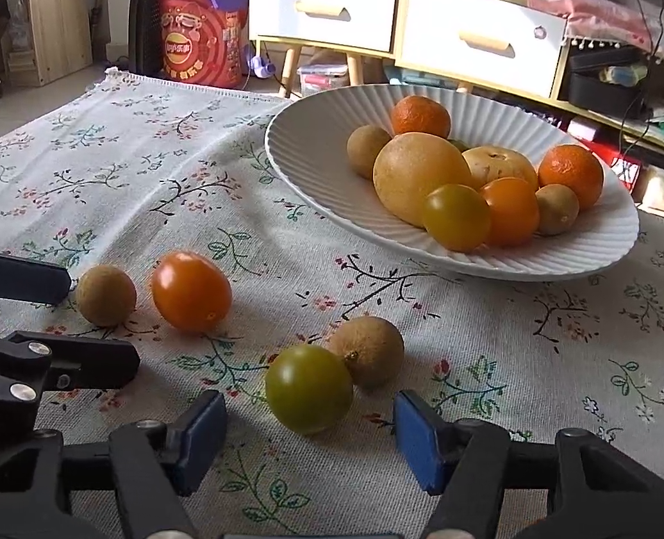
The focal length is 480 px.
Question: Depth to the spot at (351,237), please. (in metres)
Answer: ~0.234 m

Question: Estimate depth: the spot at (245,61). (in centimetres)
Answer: ~133.3 cm

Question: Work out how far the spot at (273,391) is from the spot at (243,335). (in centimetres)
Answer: ~4.4 cm

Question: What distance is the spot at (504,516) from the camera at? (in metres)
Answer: ~0.126 m

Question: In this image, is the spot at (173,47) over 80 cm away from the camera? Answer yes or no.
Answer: Yes

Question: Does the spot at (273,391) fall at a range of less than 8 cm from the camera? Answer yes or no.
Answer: No

